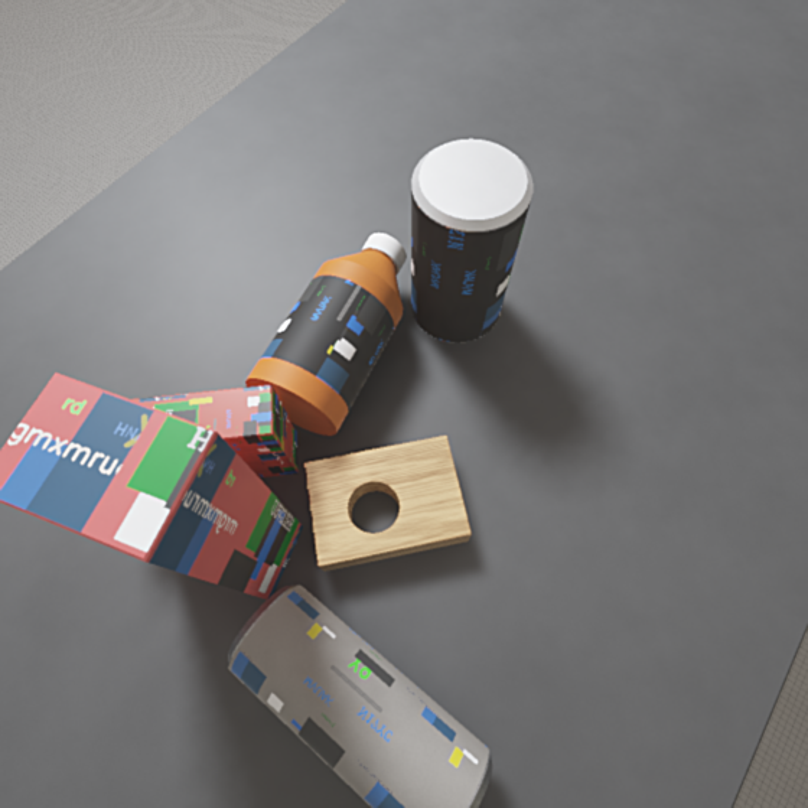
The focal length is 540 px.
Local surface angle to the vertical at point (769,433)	90 deg
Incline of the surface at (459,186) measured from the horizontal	0 deg
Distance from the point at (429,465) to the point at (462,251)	126mm
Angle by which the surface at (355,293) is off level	17 deg
